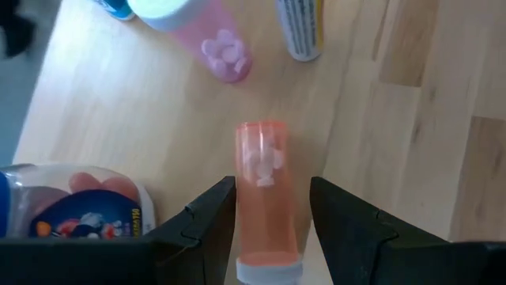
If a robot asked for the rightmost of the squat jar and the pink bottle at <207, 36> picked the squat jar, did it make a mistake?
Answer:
yes
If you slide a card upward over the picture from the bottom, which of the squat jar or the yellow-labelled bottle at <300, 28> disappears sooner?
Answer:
the squat jar
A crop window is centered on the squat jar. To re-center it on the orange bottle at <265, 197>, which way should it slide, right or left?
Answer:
right
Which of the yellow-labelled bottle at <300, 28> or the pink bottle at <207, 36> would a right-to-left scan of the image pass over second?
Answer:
the pink bottle
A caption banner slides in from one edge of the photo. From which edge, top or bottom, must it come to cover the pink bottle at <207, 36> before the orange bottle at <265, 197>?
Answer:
top
